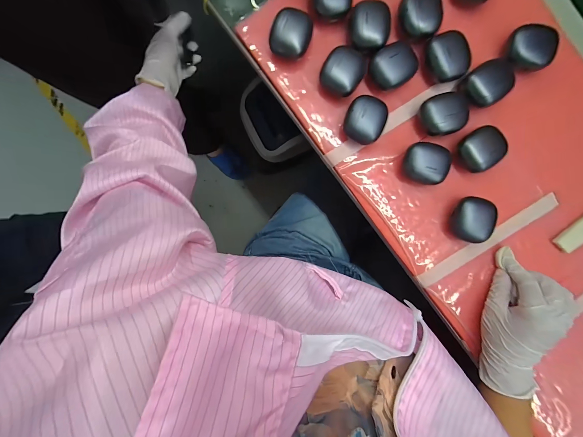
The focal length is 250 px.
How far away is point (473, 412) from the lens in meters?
0.22

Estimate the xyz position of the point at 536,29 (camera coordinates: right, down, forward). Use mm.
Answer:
(298, -230, 309)

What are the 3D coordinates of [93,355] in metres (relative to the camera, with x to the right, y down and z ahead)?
(-0.104, 0.072, 0.133)

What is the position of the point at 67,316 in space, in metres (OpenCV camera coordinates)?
(-0.126, 0.055, 0.143)

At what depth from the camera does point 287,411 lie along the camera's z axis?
0.13m

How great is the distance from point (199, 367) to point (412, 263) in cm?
30.1

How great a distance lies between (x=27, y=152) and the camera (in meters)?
1.47

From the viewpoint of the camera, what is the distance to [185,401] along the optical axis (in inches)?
4.65

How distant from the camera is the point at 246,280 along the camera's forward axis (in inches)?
7.01

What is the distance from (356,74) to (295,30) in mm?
92

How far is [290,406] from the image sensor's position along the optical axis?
132 millimetres

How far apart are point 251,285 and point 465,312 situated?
0.33 metres

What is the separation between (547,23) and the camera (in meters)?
0.32

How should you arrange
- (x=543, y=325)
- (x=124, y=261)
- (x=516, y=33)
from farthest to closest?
(x=516, y=33), (x=543, y=325), (x=124, y=261)

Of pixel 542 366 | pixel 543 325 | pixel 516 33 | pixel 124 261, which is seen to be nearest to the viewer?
pixel 124 261

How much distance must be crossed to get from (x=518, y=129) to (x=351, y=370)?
0.37m

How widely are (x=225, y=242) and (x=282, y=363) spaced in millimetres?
1004

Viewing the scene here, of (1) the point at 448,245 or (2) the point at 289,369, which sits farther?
(1) the point at 448,245

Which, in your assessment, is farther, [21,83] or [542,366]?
[21,83]

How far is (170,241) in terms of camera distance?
195 mm

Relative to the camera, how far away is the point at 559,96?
342 millimetres

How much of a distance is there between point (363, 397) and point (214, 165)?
3.351 ft
